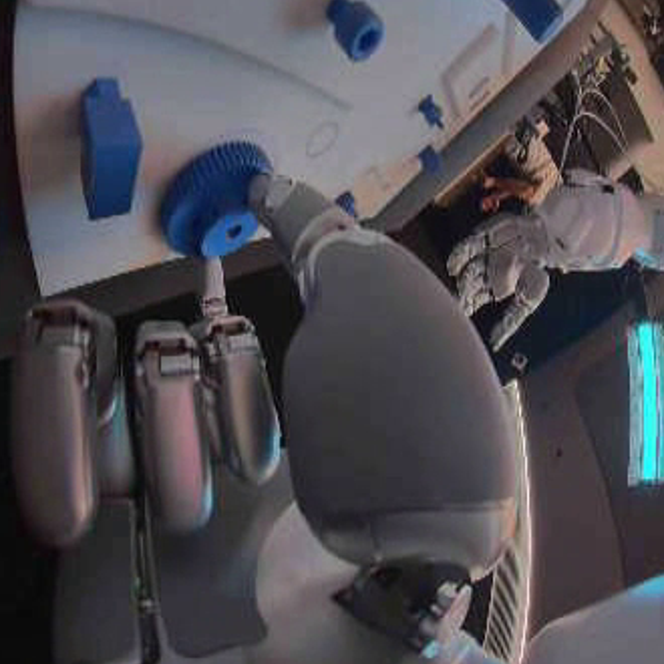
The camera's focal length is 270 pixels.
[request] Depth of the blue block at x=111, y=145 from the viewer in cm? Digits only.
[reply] 4.1
